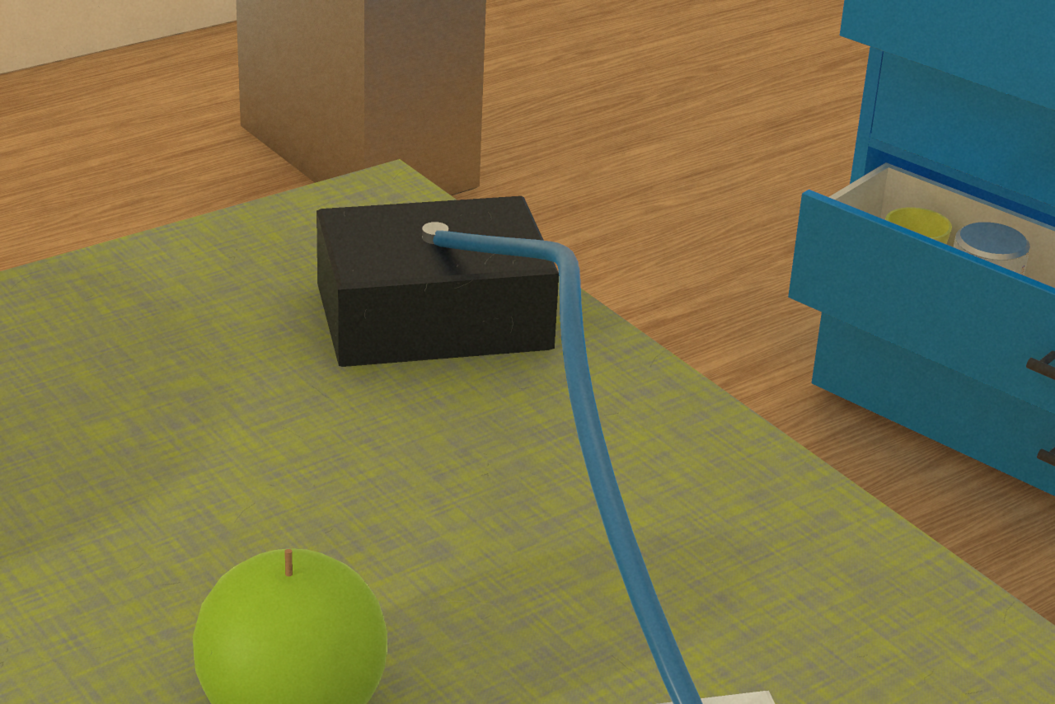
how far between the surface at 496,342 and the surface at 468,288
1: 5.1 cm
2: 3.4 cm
2

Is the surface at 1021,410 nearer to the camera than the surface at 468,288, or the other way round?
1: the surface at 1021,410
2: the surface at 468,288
2

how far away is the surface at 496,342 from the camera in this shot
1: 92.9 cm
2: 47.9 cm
1

